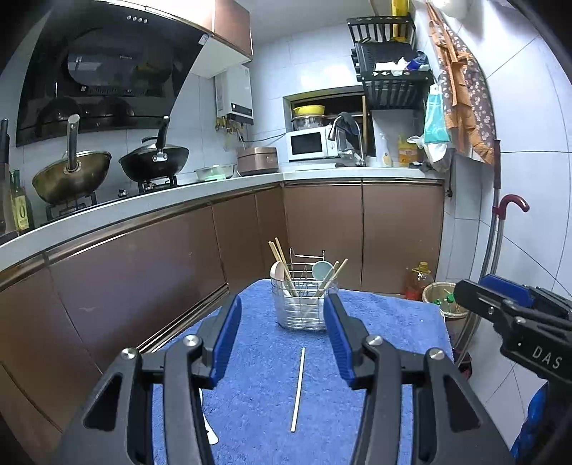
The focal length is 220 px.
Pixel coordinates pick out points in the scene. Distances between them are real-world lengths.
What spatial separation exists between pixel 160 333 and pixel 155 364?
593mm

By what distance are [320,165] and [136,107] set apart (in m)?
1.332

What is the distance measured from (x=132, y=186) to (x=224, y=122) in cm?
86.8

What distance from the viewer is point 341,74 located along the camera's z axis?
1.313m

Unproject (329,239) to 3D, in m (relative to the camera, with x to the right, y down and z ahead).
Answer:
(0.262, -0.009, 1.220)

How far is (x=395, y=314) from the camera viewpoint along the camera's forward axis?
1.532 feet

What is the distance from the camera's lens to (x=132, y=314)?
44.6 centimetres

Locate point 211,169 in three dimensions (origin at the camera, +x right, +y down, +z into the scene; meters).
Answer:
(-0.411, -0.410, 1.164)

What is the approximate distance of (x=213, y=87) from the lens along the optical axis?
1.322 metres

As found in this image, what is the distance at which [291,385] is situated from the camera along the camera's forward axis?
0.324 m

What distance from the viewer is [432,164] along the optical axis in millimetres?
782

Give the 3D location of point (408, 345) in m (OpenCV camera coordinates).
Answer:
(0.260, 0.218, 0.362)

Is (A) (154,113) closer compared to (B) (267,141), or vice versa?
(A) (154,113)

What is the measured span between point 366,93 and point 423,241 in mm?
929

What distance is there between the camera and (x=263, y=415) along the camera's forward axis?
0.867 ft

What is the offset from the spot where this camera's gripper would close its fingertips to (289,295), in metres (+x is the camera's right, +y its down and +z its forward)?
(0.014, 0.079, 0.318)

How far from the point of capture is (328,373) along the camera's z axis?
0.342m

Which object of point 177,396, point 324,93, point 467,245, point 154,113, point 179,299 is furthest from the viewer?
point 324,93

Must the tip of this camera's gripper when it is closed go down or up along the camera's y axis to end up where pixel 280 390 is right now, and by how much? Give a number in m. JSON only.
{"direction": "down", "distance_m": 0.224}

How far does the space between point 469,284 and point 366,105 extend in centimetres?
159.4

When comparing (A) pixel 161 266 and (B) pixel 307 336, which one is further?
(A) pixel 161 266

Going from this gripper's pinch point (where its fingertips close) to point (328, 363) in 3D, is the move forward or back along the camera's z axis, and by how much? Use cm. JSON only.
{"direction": "forward", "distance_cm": 23.6}

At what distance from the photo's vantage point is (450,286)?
80.2 centimetres

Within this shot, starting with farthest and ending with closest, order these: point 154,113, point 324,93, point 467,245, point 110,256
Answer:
point 324,93
point 154,113
point 467,245
point 110,256

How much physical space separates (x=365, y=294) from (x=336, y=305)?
0.517 m

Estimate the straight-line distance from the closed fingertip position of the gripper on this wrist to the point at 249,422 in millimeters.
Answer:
280

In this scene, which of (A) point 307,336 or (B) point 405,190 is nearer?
(A) point 307,336
